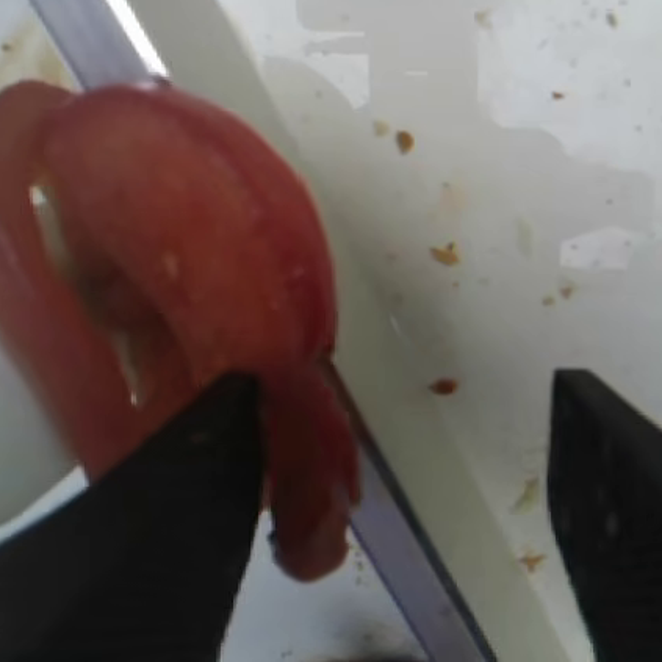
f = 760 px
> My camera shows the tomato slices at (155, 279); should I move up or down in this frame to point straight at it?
up
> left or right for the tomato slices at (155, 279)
left
